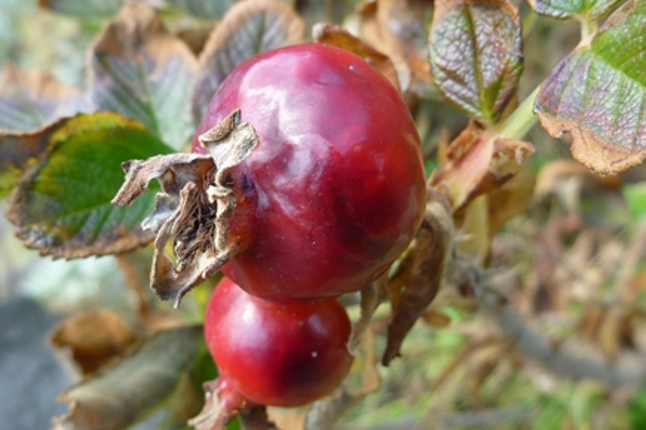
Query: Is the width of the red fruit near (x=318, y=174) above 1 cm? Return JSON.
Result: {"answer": true}
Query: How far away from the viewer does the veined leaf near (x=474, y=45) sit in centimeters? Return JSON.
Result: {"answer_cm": 11.0}
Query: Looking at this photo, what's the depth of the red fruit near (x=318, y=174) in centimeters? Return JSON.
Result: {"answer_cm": 8.7}
